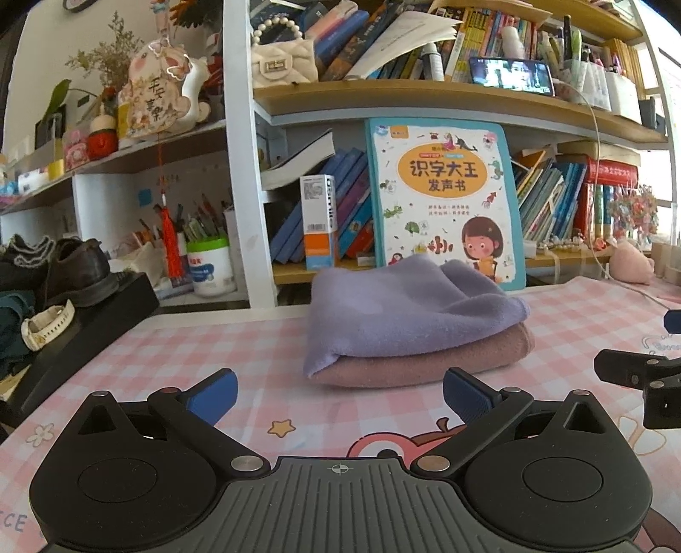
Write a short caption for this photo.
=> Folded cloths on a table before a bookshelf
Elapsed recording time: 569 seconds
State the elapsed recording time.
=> 569 seconds
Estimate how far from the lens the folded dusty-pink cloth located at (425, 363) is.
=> roughly 24.2 centimetres
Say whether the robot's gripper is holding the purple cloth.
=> No, it isn't.
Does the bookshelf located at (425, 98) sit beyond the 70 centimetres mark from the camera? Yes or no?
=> no
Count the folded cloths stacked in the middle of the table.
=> There are two folded cloths.
